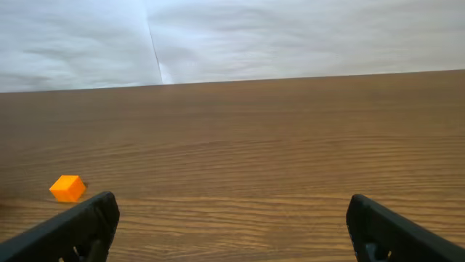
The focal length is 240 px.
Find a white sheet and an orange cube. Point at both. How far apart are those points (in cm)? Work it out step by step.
White sheet: pixel (76, 46), depth: about 60.5 cm
Orange cube: pixel (68, 188), depth: about 32.2 cm
Difference across the image: about 34.5 cm
Depth difference = 60.5 - 32.2 = 28.3 cm
Distance = sqrt(difference across the image^2 + depth difference^2) = sqrt(34.5^2 + 28.3^2) = 44.6 cm
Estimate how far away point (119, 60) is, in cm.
62.0
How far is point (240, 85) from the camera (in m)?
0.61
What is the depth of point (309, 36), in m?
0.56
